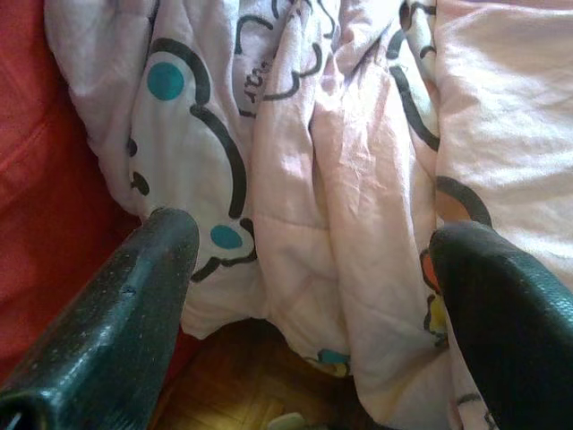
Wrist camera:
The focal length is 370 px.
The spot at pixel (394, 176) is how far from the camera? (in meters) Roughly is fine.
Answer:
0.25 meters
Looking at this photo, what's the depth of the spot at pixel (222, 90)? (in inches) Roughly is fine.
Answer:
11 inches
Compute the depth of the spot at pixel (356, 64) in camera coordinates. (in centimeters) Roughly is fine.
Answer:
29 centimeters
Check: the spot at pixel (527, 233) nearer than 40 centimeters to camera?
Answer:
Yes
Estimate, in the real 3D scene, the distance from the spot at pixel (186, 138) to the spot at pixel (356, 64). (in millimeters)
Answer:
149 millimeters
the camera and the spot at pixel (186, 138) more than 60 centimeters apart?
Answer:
No
